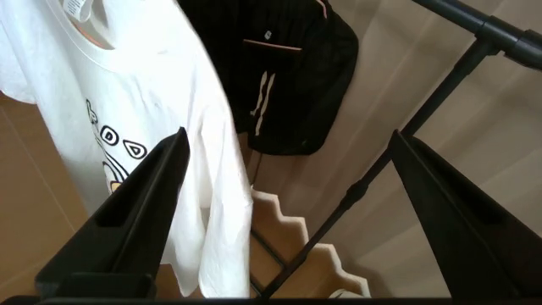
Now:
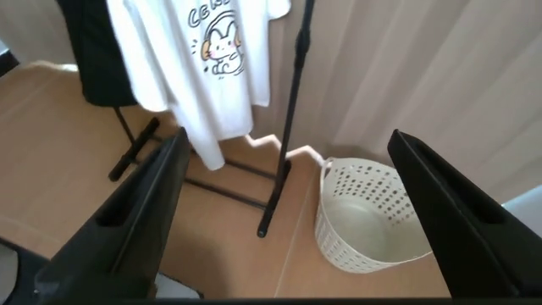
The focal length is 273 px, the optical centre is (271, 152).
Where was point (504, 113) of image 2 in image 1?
out of view
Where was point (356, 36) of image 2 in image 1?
hidden
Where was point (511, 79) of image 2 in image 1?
out of view
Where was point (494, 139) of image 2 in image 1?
out of view
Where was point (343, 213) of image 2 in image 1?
out of view
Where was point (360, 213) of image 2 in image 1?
out of view
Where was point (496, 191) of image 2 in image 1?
out of view
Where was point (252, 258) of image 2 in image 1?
out of view
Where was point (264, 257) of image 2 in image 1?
out of view
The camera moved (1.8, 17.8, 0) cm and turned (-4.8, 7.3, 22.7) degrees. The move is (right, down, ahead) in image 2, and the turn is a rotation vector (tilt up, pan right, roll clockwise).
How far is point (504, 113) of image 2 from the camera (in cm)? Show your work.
Match in image 1: out of view, so can't triangulate
Depth by eye ≈ 85.3 cm
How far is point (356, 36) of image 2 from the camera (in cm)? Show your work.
Match in image 1: hidden, so can't triangulate
Depth by eye ≈ 81.4 cm
